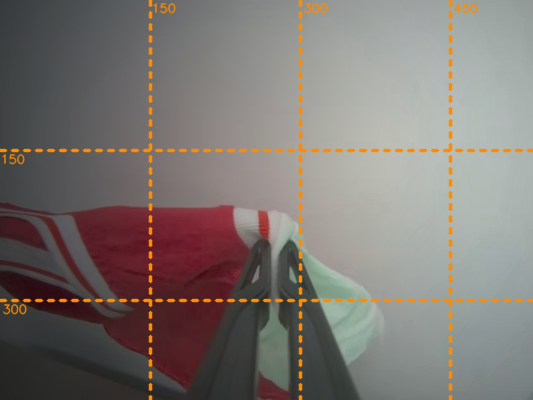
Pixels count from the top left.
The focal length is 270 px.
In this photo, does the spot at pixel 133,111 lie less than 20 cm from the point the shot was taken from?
no
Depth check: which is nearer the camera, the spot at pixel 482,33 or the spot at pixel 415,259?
spot at pixel 482,33
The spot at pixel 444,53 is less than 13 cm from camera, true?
no
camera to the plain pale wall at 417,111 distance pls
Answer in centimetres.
26.6
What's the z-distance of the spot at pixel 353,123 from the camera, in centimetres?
28.1
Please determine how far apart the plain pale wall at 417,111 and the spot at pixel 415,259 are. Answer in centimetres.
15.7
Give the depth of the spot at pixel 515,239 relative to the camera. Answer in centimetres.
27.2
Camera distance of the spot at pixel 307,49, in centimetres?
27.3
